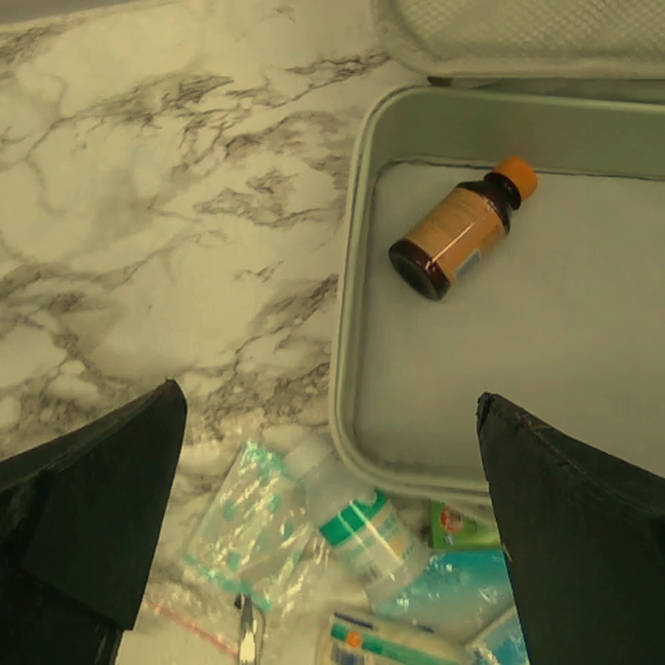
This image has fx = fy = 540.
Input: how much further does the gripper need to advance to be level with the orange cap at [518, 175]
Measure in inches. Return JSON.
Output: {"value_in": 8.3}
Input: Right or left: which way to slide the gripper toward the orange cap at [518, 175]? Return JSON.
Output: {"value": "right"}
